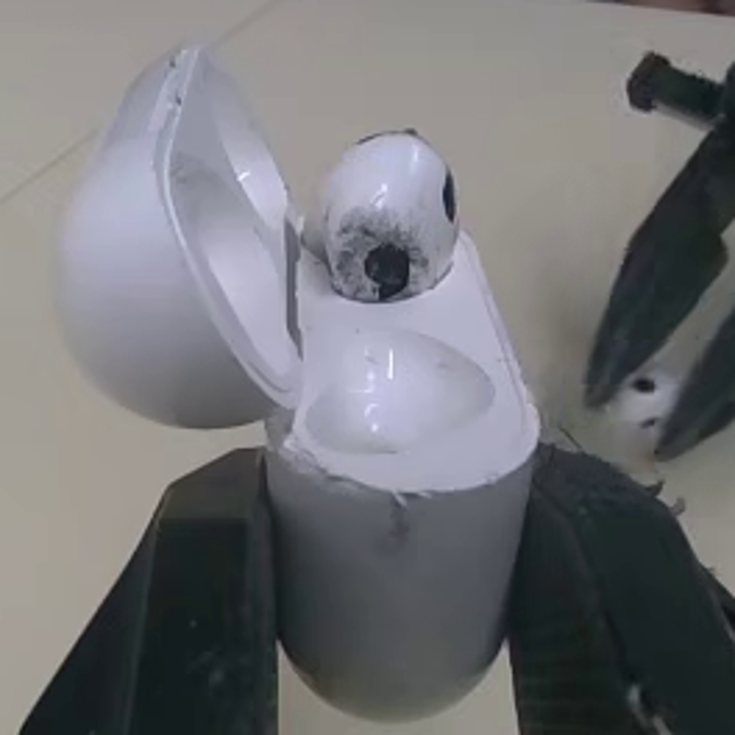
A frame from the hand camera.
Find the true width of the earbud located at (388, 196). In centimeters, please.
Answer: 1.1 cm.
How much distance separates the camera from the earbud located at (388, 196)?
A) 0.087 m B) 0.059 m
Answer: A
